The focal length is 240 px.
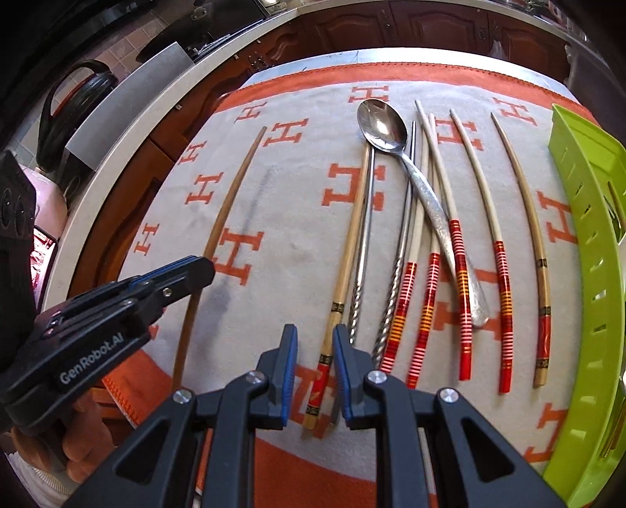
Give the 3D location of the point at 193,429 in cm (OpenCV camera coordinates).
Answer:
(-3.9, 5.2, 5.7)

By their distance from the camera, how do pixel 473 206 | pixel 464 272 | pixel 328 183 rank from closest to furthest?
pixel 464 272 → pixel 473 206 → pixel 328 183

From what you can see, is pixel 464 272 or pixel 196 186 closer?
pixel 464 272

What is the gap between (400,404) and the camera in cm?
6.3

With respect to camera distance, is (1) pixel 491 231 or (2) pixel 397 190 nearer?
(1) pixel 491 231

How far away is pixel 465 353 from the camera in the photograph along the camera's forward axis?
0.10 metres

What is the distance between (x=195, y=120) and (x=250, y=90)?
157mm

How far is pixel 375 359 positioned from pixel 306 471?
3.32 inches

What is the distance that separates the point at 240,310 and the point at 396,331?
0.349ft

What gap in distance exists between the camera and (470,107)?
165mm

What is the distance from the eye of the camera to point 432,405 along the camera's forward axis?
65 millimetres

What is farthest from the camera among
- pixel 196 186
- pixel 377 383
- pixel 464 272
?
pixel 196 186

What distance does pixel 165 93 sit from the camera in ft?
0.96

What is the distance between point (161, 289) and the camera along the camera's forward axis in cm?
10.6

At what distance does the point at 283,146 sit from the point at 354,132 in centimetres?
7.3

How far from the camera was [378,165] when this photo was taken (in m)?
0.17

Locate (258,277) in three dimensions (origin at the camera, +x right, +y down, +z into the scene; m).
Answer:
(-0.040, 0.006, 0.169)

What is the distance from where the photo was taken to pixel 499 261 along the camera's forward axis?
0.11m

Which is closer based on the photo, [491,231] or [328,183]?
[491,231]

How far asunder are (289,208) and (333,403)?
0.467ft

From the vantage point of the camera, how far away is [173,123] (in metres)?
0.35

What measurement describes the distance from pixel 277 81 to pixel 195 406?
17.38 inches

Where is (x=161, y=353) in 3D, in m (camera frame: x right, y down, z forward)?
(-0.139, 0.077, 0.176)
